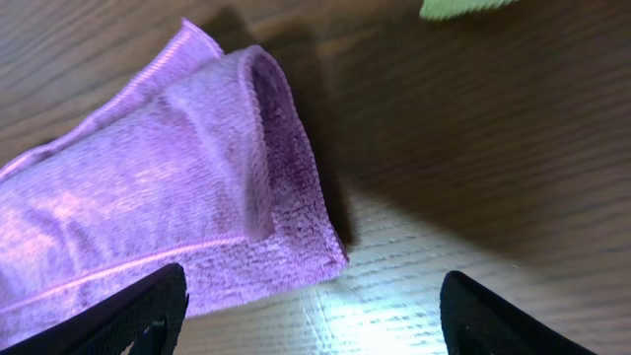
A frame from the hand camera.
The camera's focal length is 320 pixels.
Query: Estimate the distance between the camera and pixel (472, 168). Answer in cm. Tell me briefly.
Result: 11.9 cm, roughly.
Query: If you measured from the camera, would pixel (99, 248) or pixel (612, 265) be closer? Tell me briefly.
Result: Going with pixel (612, 265).
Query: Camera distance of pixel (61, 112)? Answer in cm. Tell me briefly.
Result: 19.4 cm, roughly.
